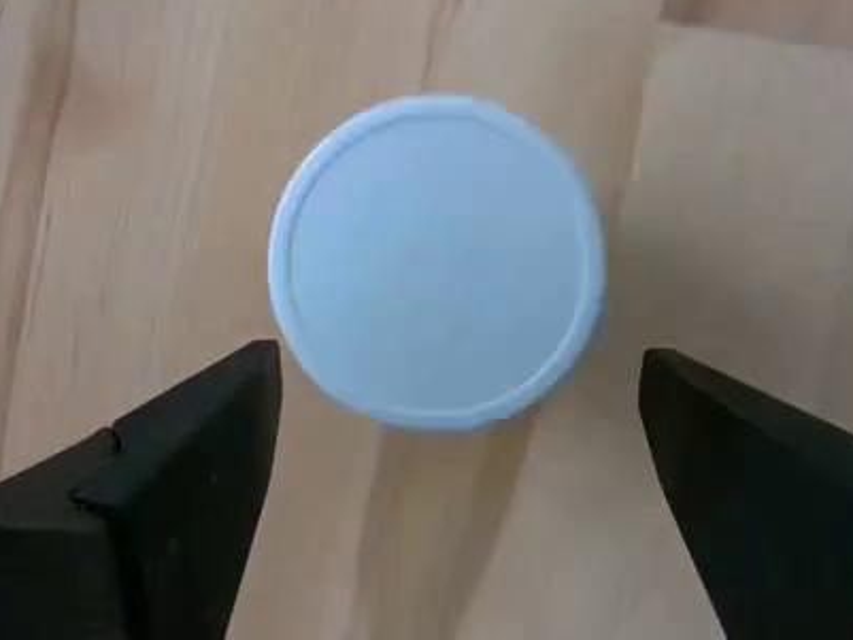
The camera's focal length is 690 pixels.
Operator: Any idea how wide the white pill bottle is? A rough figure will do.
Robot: 4 centimeters.
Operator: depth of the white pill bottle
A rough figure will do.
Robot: 8 centimeters.
